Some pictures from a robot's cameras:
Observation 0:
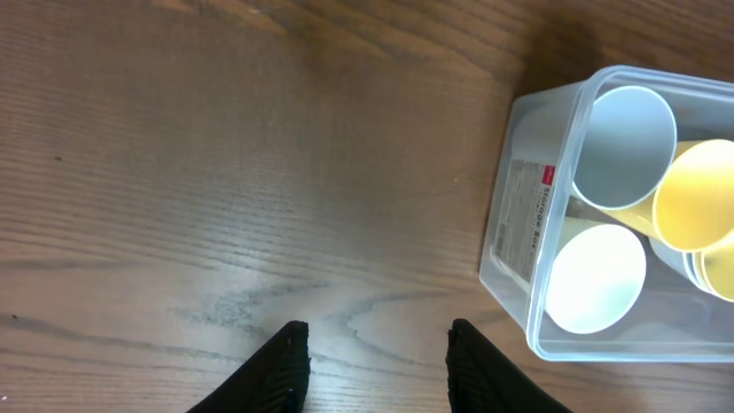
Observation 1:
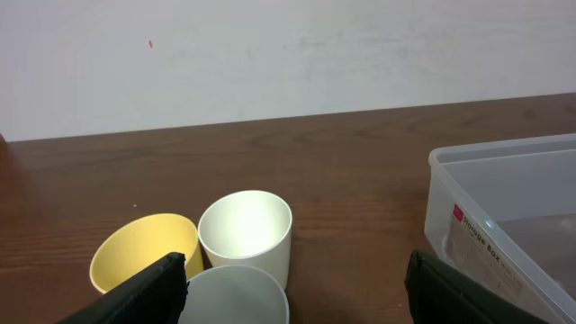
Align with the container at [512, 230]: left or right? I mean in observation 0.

right

